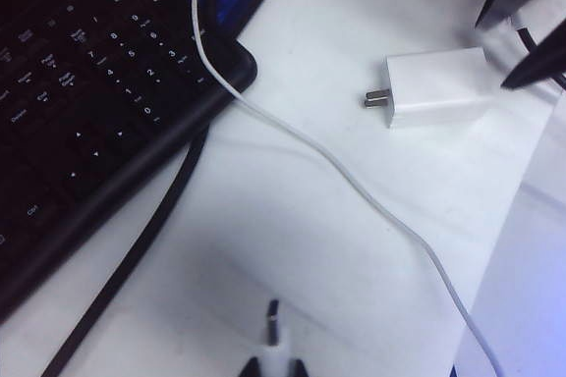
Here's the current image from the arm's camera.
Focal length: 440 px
distance from the keyboard located at (106, 88) to the plug located at (433, 86) is roughly 21 cm
Measured across, the plug located at (433, 86) comes to 5 cm.
At its longest, the plug located at (433, 86) measures roughly 8 cm.
The estimated depth of the keyboard from the camera is 30 cm.
